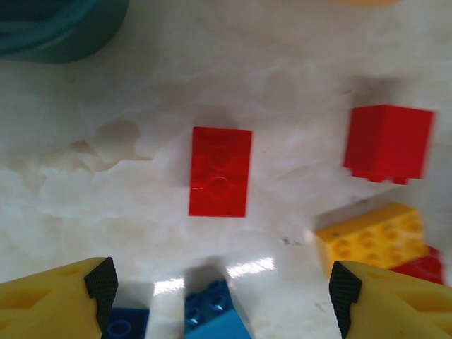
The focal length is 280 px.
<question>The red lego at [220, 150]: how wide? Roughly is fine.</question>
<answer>approx. 3cm</answer>
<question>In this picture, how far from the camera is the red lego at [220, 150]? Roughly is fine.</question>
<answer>approx. 15cm</answer>
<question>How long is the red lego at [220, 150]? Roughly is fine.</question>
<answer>approx. 5cm</answer>
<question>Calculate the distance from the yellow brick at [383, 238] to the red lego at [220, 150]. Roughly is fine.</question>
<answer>approx. 12cm</answer>
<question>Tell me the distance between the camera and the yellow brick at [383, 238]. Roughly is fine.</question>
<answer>approx. 17cm</answer>
